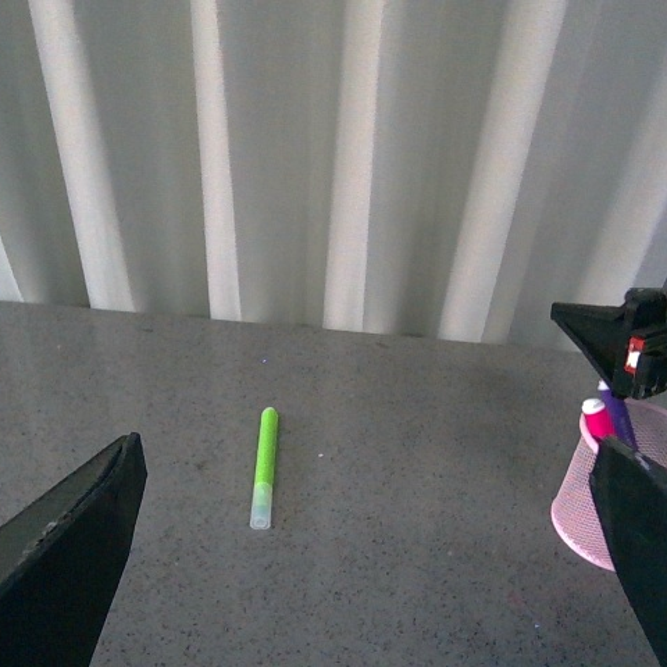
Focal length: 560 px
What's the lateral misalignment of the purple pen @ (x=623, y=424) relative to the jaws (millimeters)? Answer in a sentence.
Taken left-right from the claw, the purple pen @ (x=623, y=424) is located 217 mm right.
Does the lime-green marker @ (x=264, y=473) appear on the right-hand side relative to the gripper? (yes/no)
No.
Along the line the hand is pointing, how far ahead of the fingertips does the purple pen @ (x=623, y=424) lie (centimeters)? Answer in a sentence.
The gripper's remaining advance to be level with the purple pen @ (x=623, y=424) is 23.9 cm.
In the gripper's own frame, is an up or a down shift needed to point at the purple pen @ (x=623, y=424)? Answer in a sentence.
To aim directly at the purple pen @ (x=623, y=424), the end effector must shift, in its own frame, down.
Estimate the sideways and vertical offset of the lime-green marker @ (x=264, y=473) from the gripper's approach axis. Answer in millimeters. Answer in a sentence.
The in-plane displacement from the gripper axis to the lime-green marker @ (x=264, y=473) amounts to 48 mm left and 259 mm down.
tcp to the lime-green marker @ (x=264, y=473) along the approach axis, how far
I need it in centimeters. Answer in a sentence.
Projected onto the approach axis, the distance from the fingertips to the lime-green marker @ (x=264, y=473) comes to 27.1 cm.
